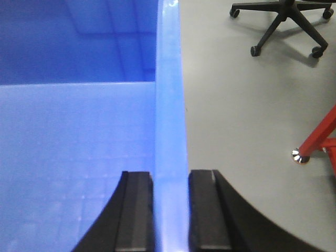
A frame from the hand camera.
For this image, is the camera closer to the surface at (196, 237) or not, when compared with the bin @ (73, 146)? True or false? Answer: true
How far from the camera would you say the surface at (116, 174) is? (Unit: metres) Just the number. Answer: 0.328
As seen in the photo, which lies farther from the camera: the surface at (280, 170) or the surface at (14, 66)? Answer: surface at (280, 170)
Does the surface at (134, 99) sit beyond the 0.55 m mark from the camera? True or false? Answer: false
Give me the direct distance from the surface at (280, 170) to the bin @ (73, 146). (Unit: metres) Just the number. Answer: 1.161
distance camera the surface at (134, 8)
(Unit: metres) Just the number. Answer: 0.293
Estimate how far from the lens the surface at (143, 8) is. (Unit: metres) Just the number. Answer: 0.295
